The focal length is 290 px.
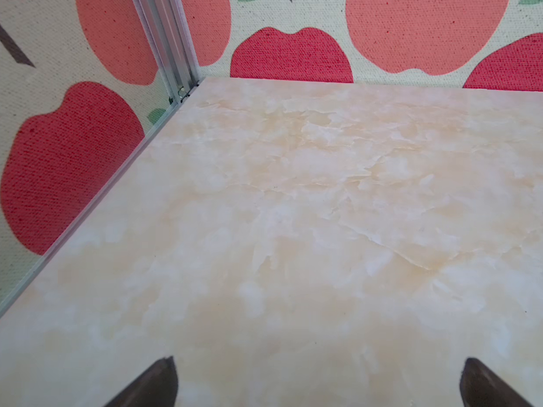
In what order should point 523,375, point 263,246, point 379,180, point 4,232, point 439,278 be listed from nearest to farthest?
point 523,375 → point 439,278 → point 263,246 → point 379,180 → point 4,232

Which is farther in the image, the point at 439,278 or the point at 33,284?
the point at 33,284

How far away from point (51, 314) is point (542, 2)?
0.538m

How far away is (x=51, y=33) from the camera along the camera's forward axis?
0.300 meters

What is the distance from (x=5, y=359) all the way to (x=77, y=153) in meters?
0.193

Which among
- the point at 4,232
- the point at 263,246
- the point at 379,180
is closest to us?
the point at 263,246

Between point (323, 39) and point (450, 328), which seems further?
point (323, 39)

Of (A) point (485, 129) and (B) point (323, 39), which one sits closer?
(A) point (485, 129)

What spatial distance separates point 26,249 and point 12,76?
0.135 metres

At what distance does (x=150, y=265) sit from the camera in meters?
0.225

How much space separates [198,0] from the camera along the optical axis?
15.92 inches

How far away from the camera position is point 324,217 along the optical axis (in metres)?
0.231

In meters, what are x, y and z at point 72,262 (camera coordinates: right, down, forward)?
(-0.140, 0.040, 0.237)

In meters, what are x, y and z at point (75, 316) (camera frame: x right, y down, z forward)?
(-0.121, 0.067, 0.207)

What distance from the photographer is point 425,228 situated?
21.0cm

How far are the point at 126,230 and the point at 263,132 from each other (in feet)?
0.508

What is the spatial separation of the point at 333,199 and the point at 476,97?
0.786 feet

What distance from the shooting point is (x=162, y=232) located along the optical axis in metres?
0.245

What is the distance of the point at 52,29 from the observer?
0.988 feet

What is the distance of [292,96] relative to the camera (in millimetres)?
369

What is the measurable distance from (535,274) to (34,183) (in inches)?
15.90

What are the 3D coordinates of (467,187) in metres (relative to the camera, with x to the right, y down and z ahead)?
(0.170, -0.013, 0.231)

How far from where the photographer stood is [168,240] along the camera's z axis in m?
0.239
